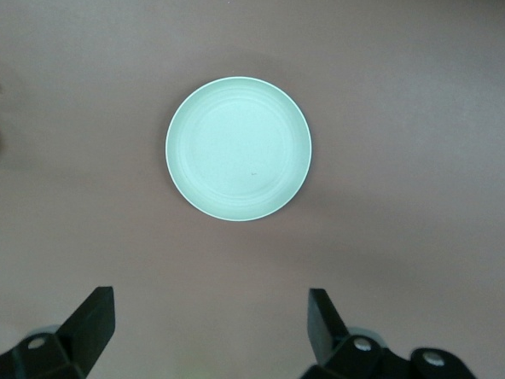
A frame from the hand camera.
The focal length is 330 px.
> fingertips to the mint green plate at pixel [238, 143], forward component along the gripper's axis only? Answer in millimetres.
about 370 mm
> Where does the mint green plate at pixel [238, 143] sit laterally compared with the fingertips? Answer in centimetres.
right: 1.8 cm
